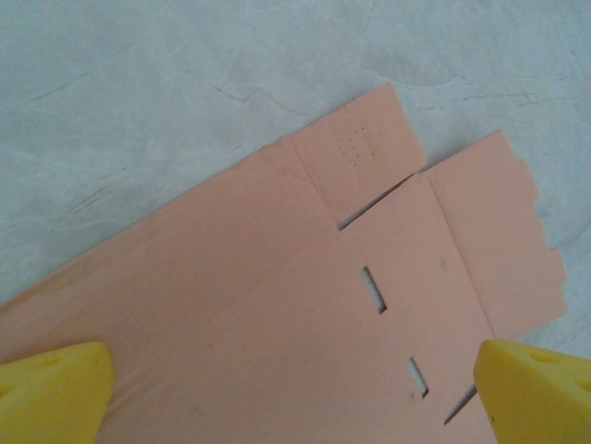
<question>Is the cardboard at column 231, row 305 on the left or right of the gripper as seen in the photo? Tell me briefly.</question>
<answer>It's left for the cardboard at column 231, row 305.</answer>
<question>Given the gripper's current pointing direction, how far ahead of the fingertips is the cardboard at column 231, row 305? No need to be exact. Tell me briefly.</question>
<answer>0.02 meters from the fingertips.</answer>
